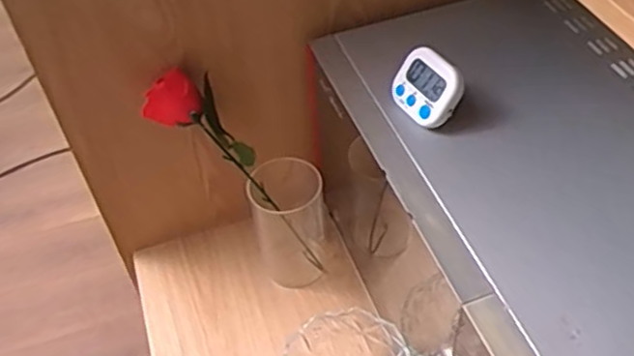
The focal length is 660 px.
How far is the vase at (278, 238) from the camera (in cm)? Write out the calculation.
Endpoints: (275, 157), (308, 285)
Physical size ≈ 16.0 cm
Apparent size = sqrt((308 - 275)^2 + (285 - 157)^2) = 132 px
Depth = focal length * physical size / apparent size = 660 * 16.0 / 132 = 80.0 cm
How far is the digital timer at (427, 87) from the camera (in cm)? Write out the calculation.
Endpoints: (400, 66), (455, 108)
Physical size ≈ 6.3 cm
Apparent size = sqrt((455 - 400)^2 + (108 - 66)^2) = 69 px
Depth = focal length * physical size / apparent size = 660 * 6.3 / 69 = 60.3 cm
